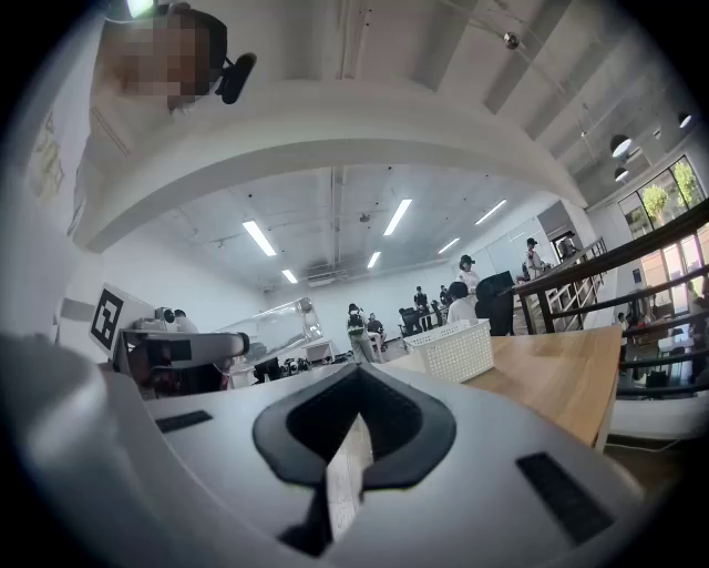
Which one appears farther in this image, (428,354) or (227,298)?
(227,298)

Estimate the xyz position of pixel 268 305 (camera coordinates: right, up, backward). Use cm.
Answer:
(-330.4, -86.9, -572.8)

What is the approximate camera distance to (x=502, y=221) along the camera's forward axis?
13.731ft

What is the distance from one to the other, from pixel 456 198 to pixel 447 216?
907 mm

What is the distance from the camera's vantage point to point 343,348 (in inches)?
220.02

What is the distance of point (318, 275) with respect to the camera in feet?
19.538

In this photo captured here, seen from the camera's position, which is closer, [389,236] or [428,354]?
[428,354]

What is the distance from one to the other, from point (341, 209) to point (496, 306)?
3.243 meters

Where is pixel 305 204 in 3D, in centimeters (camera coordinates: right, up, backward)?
(-102.5, 148.4, -298.9)

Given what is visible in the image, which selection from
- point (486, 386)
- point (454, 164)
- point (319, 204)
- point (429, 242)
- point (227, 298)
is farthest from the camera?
point (429, 242)

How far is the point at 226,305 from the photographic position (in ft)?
11.285

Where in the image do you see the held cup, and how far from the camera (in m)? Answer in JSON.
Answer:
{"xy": [271, 327], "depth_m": 0.167}

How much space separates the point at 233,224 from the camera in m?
2.763

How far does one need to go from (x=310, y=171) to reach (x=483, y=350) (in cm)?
295.4

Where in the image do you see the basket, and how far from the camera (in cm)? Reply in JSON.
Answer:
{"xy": [454, 350], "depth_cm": 57.6}

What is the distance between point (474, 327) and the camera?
1.914 ft

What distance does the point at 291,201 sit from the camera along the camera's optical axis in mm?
2797

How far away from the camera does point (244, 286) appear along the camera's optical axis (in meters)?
4.443

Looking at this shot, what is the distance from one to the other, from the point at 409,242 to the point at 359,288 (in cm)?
259.3
